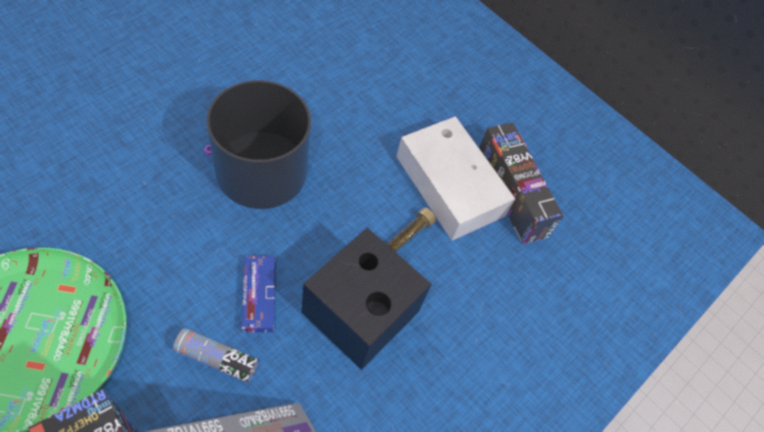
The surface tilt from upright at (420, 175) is 1°.
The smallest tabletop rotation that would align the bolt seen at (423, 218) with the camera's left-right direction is 46°.
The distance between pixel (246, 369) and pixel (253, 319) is 4.9 centimetres.
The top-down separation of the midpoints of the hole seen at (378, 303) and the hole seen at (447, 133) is 22.0 centimetres.
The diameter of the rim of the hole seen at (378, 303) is 2.2 centimetres.
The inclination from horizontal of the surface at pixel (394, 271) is 0°.
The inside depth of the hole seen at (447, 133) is 1.3 centimetres.
